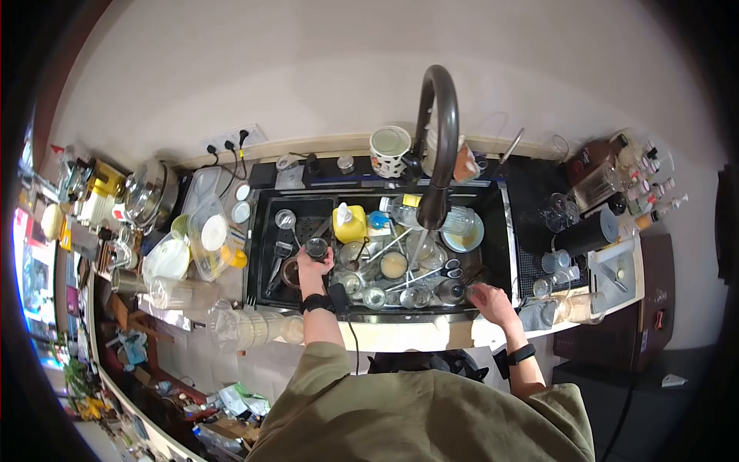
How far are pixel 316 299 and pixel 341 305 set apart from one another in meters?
0.051

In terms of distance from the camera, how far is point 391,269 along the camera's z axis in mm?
669

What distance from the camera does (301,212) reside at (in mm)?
727

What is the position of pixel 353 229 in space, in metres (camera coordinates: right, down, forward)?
(-0.051, 0.012, 0.592)

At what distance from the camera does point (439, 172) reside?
290mm

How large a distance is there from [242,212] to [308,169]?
0.233 m

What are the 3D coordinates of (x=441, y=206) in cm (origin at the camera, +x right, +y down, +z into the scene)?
(10.2, -2.8, 34.7)

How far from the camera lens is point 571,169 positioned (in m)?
0.566

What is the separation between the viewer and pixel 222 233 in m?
0.490

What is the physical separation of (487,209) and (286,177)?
1.983 feet

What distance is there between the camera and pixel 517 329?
38.5cm

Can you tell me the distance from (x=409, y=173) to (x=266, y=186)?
1.282 ft

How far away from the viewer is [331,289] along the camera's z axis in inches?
17.78

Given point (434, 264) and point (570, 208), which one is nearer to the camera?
point (570, 208)

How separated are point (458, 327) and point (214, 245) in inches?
24.94

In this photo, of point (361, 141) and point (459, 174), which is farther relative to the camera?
point (361, 141)

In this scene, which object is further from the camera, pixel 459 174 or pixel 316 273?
pixel 459 174

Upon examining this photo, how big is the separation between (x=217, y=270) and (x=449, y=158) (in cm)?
58.0

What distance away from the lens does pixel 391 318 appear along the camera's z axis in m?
0.543

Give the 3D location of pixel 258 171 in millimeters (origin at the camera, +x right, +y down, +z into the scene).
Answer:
(-378, -173, 693)

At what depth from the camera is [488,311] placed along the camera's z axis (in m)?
0.446
